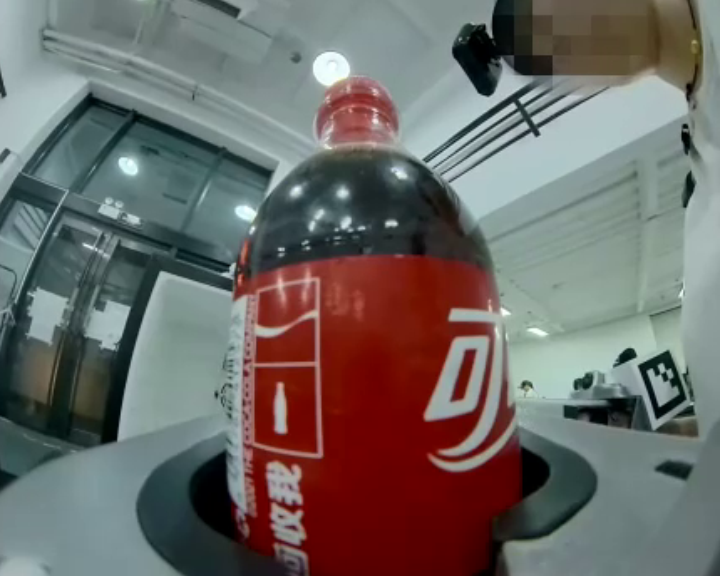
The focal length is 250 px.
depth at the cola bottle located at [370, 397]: 0.05 m
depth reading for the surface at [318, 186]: 0.07 m
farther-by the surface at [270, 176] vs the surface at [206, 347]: 3.34 m
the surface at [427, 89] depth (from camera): 2.48 m
